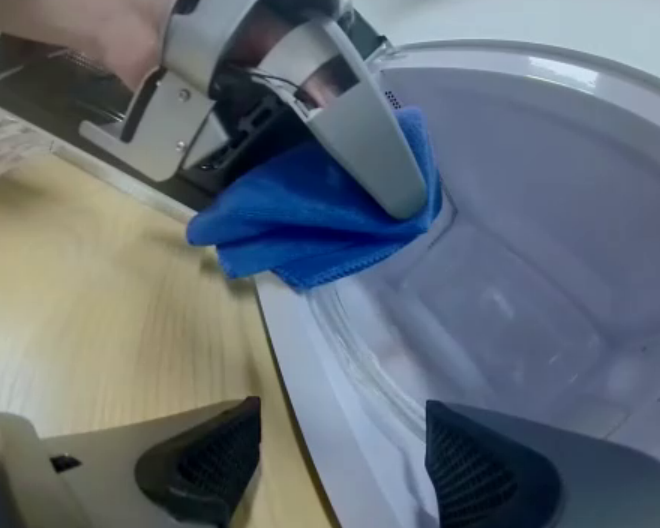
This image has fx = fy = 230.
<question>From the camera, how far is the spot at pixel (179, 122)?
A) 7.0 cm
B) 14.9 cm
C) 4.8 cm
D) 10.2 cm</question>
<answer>D</answer>
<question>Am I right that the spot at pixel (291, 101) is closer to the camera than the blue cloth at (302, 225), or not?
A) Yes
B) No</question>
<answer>A</answer>
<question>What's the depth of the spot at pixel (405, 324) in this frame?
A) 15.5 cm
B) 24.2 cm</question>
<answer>B</answer>
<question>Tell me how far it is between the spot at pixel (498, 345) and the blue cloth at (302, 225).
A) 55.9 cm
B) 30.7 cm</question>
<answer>B</answer>
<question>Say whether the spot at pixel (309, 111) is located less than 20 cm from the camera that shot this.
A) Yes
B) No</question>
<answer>A</answer>
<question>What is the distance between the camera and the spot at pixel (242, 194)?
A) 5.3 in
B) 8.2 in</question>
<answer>A</answer>
